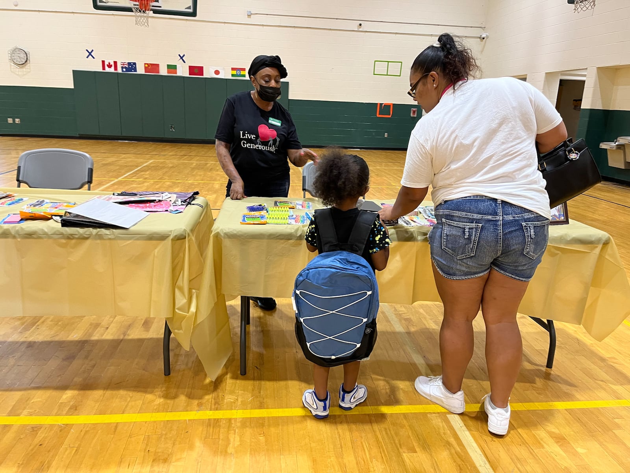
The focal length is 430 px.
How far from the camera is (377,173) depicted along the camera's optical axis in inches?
339

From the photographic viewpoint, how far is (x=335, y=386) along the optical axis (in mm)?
1994

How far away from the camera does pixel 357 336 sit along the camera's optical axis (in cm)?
160

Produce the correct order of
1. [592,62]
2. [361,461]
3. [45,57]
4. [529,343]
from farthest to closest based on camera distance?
[45,57], [592,62], [529,343], [361,461]

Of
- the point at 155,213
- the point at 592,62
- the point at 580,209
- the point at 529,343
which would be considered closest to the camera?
the point at 155,213

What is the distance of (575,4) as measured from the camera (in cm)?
812

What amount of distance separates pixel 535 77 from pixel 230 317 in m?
9.80

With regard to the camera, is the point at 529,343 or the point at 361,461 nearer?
the point at 361,461

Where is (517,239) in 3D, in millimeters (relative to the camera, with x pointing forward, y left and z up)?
(1481, -705, -10)

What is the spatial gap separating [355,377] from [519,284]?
756mm

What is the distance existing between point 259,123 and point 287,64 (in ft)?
31.3

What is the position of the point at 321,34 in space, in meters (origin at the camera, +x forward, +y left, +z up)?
(11.09, -0.16, 5.24)

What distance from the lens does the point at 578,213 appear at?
19.0 feet

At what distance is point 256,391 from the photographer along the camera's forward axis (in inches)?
76.0

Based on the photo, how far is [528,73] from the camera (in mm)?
9930

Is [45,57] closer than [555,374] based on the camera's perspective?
No

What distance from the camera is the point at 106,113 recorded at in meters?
11.0

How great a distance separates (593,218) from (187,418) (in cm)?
569

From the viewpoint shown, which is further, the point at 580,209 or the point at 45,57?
the point at 45,57

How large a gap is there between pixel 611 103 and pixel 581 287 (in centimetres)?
827

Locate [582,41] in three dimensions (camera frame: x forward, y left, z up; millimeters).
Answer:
(8328, -5223, 3814)

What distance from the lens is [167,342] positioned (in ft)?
6.58

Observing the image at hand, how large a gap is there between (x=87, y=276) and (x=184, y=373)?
648 mm
